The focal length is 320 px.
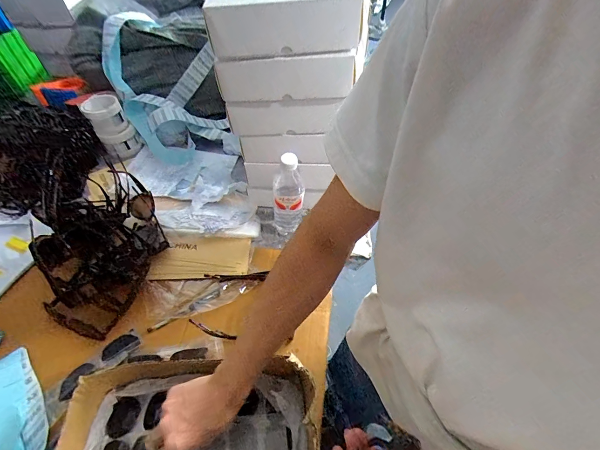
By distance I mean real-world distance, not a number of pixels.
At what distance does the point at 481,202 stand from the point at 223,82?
46.8cm

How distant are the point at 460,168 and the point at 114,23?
104.7cm

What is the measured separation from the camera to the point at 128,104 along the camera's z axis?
2.896 feet

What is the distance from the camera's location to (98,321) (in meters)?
0.582

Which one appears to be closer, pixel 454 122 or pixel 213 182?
pixel 454 122

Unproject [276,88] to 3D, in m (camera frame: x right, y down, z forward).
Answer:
(-0.041, -0.236, 0.546)

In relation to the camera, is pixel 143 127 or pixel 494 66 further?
pixel 143 127

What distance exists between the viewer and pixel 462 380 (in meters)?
0.289

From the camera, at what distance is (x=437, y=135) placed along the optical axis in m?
0.232

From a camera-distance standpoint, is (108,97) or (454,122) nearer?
(454,122)

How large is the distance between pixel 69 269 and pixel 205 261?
0.253 meters

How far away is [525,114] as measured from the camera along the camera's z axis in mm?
187

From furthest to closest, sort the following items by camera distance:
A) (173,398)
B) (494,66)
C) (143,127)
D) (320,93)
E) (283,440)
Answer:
(143,127) → (320,93) → (283,440) → (173,398) → (494,66)

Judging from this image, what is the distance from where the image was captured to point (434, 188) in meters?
0.248

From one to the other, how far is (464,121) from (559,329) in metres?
0.155

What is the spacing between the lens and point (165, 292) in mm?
640

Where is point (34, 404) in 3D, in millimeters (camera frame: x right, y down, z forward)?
(-436, 294, 519)

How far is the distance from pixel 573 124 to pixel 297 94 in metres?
0.450

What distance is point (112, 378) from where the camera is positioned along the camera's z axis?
46.1 centimetres

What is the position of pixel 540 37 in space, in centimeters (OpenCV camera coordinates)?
(13.3, -10.4, 17.6)

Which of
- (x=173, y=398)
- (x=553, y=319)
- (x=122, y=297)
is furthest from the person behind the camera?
(x=122, y=297)

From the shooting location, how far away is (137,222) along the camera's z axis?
0.695 meters

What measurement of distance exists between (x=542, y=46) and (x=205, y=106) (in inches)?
35.89
